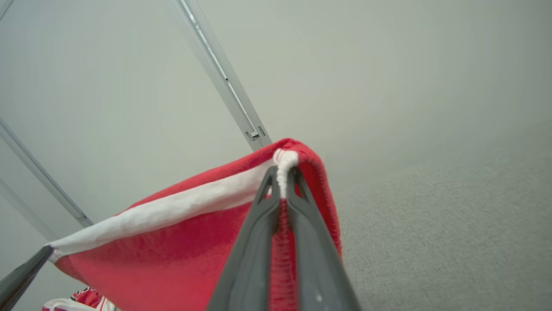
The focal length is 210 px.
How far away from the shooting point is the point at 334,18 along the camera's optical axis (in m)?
0.53

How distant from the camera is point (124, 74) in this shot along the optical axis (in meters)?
0.68

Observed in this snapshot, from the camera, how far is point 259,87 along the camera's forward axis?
63.2 centimetres

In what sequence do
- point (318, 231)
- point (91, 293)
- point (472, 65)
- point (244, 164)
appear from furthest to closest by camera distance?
point (472, 65) > point (91, 293) > point (244, 164) > point (318, 231)

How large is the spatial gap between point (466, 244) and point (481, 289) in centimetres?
5.0

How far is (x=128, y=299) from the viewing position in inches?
7.11

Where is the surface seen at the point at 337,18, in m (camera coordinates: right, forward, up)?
(0.155, 0.530, 0.345)

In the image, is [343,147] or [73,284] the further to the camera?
[73,284]

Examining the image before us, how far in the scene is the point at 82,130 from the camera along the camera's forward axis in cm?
79.8

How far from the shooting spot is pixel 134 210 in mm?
158

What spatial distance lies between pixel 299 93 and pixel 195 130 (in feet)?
1.22

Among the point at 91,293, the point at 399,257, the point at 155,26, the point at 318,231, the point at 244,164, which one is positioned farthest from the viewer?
the point at 155,26

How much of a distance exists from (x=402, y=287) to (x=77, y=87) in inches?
41.07

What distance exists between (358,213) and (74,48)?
3.180 ft

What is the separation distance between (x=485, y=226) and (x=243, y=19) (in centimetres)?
64.0

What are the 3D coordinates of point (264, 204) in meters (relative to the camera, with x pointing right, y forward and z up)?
(-0.004, 0.079, -0.019)

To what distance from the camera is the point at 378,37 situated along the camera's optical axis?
53.2cm

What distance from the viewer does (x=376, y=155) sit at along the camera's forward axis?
2.144ft

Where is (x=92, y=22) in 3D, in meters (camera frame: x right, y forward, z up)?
(-0.564, 0.625, 0.407)

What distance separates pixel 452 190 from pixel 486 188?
0.119 ft

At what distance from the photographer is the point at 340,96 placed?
603mm

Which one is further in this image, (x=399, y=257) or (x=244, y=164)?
(x=399, y=257)
